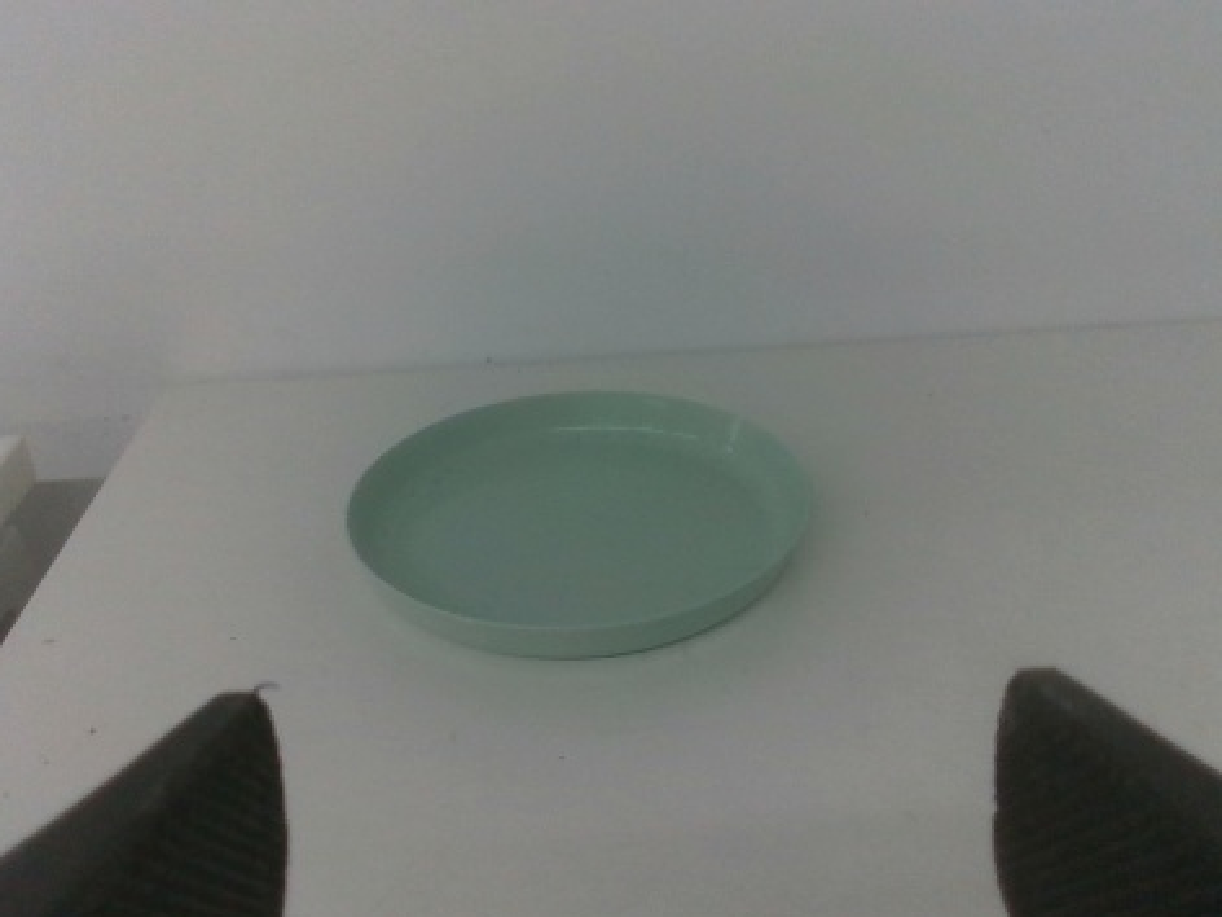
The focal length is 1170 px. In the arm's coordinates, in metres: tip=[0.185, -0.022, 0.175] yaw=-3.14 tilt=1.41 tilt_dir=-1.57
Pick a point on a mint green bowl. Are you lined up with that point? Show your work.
Mint green bowl: pixel (581, 521)
Where the gripper would land if it went straight down: below the picture
Offset right in the picture: about -0.010 m
Offset up in the picture: about 0.317 m
Picture right, in the arm's axes = (cos(yaw), sin(yaw)) = (cos(-3.14), sin(-3.14)) = (-1.000, -0.002)
Picture up, in the arm's axes = (-sin(yaw), cos(yaw)) = (0.002, -1.000)
Move = offset right * picture right + offset up * picture up = -0.010 * (-1.000, -0.002) + 0.317 * (0.002, -1.000) = (0.011, -0.317) m
New position = tip + move = (0.185, -0.022) + (0.011, -0.317) = (0.196, -0.339) m
Length of the move = sqrt(0.011^2 + (-0.317)^2) = 0.317 m
Lined up (within 0.02 m)? 0.317 >= 0.02, so no
